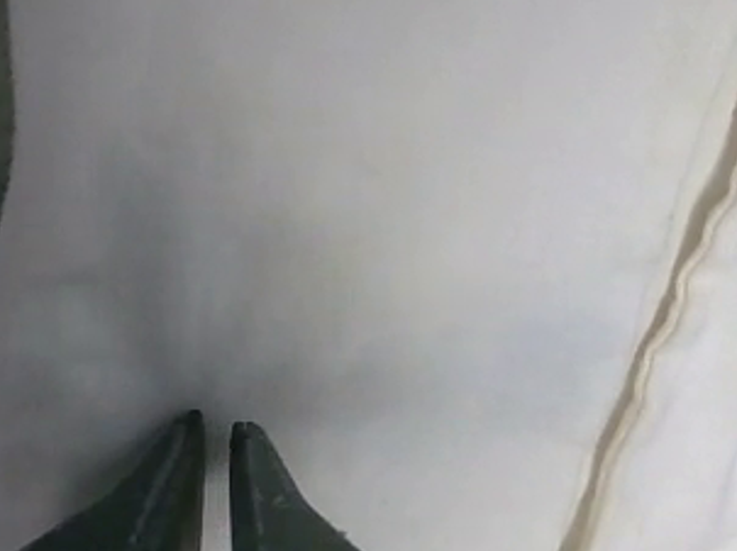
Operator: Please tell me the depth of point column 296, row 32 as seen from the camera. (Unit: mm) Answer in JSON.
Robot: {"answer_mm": 128}
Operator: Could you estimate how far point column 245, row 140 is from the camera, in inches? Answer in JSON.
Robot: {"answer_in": 5.1}
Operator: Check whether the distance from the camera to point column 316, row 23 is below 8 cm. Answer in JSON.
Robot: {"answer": false}
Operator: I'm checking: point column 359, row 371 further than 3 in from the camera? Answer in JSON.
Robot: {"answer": true}
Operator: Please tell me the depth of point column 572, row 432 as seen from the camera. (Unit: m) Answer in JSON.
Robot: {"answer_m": 0.213}
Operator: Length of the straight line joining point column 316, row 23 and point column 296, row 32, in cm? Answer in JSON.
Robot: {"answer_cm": 0.3}
